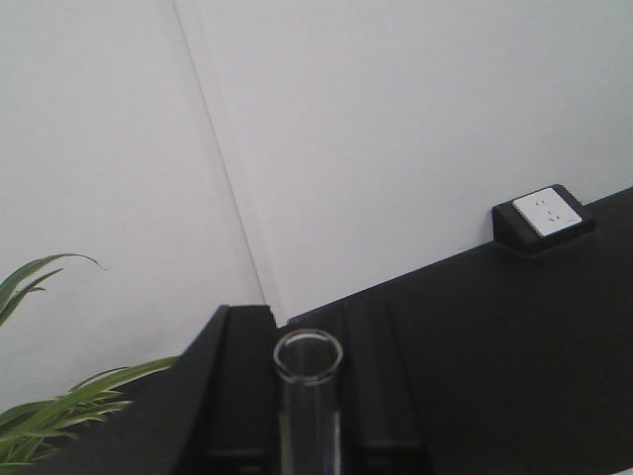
From the camera's point of view, is the gripped tube located at (308, 407) more than 7 cm away? Answer: yes
So which is further, the point at (512, 290) or the point at (76, 38)? Answer: the point at (512, 290)
Which is closer to where the photo was taken from, the point at (100, 340) or the point at (308, 393)? Answer: the point at (308, 393)
Please estimate how far the point at (153, 161) lies from the gripped tube located at (308, 407). Measure in centimetres. Answer: 64.6 cm
The point at (76, 38) is how far from the point at (512, 290), in centimetres? Answer: 72.1 cm
If I drew a straight line from the point at (308, 393) to the point at (495, 288), how long would it be, in centimetres? Answer: 75.9 cm
